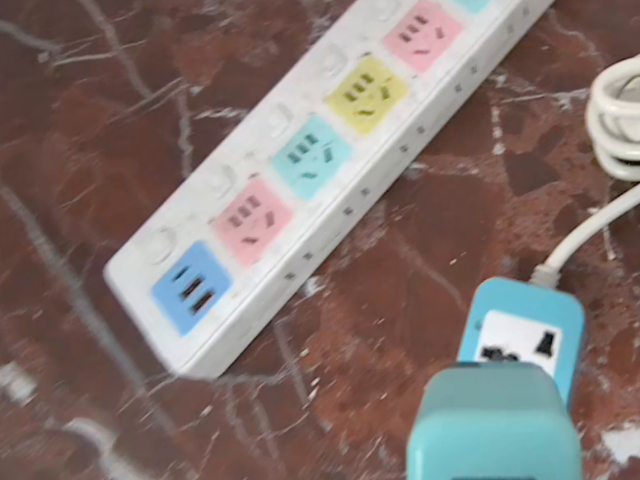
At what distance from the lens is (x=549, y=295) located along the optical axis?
223 mm

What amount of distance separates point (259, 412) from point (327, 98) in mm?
155

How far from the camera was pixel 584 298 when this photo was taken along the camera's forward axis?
0.797ft

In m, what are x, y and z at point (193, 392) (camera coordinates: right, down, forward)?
(-0.060, 0.074, 0.328)

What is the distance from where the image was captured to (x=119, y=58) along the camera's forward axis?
0.436m

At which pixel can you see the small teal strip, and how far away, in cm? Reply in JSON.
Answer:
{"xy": [524, 330], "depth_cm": 22.4}

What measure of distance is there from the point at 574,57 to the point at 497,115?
53mm

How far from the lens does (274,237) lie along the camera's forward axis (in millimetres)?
297

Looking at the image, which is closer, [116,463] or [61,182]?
[116,463]

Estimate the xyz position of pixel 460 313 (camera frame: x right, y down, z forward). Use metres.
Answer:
(0.070, 0.034, 0.270)

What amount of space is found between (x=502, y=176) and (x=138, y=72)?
26.4 centimetres

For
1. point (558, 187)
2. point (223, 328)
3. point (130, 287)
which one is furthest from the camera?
point (130, 287)

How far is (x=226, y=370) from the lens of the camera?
1.059ft

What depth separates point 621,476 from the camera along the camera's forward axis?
0.216 m

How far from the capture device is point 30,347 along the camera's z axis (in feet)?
1.277

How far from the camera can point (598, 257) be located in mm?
245

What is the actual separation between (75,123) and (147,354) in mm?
170

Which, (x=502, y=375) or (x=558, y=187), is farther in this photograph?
(x=558, y=187)

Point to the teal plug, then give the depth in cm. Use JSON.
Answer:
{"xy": [491, 474], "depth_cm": 7.8}
